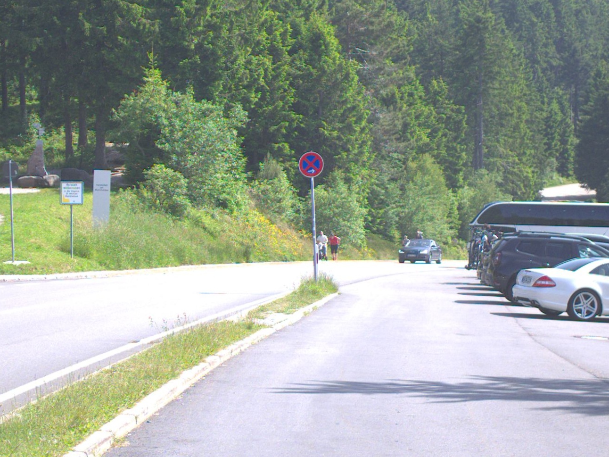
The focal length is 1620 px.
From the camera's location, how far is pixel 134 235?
201ft

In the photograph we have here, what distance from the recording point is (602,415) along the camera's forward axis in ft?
44.6

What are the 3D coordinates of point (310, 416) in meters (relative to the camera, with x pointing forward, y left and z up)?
(13.03, -0.05, -1.50)

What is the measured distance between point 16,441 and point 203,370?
19.9 feet

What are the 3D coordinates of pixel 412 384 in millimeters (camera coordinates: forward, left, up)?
(16227, -1083, -1551)

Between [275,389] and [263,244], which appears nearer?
[275,389]

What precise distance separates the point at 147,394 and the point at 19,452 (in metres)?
3.57

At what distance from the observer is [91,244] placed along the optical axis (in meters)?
58.7

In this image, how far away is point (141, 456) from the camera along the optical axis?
34.4 feet

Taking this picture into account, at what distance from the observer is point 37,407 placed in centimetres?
1306

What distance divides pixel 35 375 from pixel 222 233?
200ft

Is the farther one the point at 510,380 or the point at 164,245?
the point at 164,245

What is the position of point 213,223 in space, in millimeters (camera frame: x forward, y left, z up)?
(76925, 4349, 225)

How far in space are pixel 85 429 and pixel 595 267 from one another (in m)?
23.2

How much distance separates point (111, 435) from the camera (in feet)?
35.6

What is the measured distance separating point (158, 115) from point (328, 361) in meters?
61.0

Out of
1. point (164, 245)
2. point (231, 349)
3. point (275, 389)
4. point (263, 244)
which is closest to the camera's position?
point (275, 389)

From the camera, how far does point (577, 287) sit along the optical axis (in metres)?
32.5

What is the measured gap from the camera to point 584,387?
16389mm

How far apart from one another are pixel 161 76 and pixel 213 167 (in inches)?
201

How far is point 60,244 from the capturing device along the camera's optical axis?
191 ft

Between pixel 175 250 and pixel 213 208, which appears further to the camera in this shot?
pixel 213 208

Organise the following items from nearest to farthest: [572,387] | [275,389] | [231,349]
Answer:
[275,389], [572,387], [231,349]
